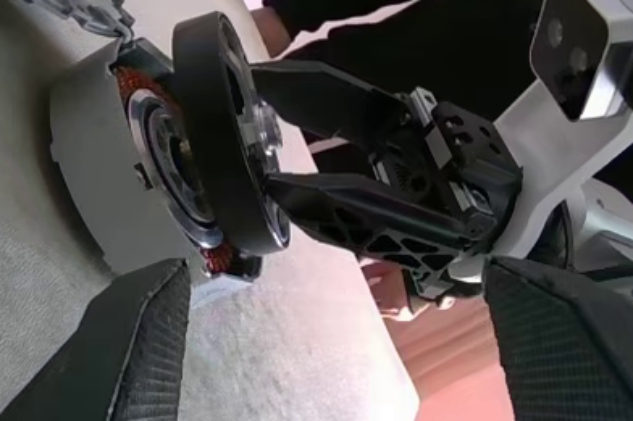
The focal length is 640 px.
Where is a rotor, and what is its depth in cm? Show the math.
Pixel: (218, 137)
Edges: (195, 17), (269, 253)
Span in pixels = √((269 − 195)² + (253 − 17)²) = 247 px
Physical span ≈ 8.5 cm
Depth = focal length × physical span ÷ span in pixels = 640 × 8.5 ÷ 247 = 22.0 cm
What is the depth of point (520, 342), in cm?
9.2
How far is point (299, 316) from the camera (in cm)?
41.5
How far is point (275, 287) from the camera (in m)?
0.396
